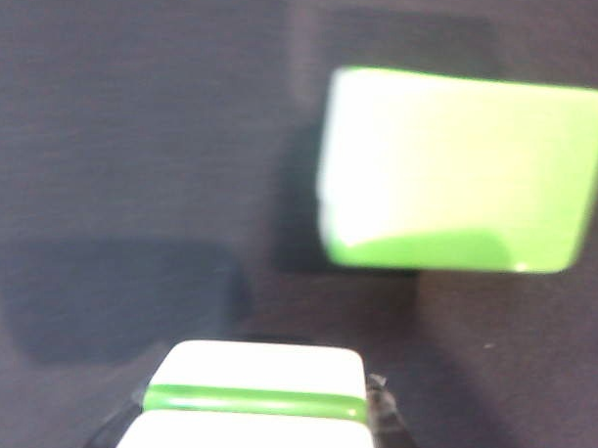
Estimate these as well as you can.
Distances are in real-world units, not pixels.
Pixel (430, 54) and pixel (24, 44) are 0.10 m apart.
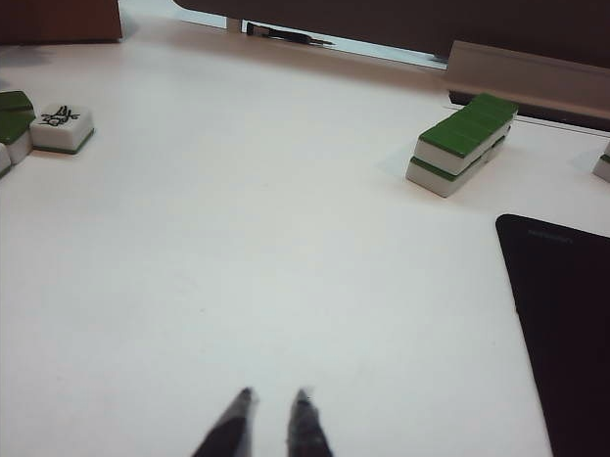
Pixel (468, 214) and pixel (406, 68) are 0.37 m apart.
